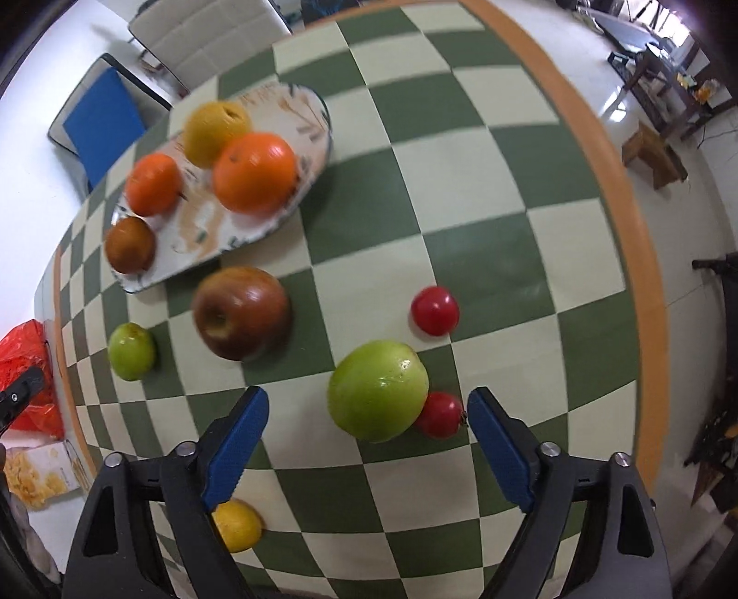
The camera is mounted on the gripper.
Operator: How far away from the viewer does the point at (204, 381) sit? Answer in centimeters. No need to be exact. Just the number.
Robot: 22
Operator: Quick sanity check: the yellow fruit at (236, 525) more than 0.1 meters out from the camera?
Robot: Yes.
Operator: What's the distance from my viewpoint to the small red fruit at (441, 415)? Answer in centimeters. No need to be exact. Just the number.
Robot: 16
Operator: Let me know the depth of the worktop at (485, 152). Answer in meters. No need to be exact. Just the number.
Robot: 0.18
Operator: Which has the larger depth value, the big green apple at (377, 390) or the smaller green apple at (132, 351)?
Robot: smaller green apple
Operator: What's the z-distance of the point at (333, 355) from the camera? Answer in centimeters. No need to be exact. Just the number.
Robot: 20
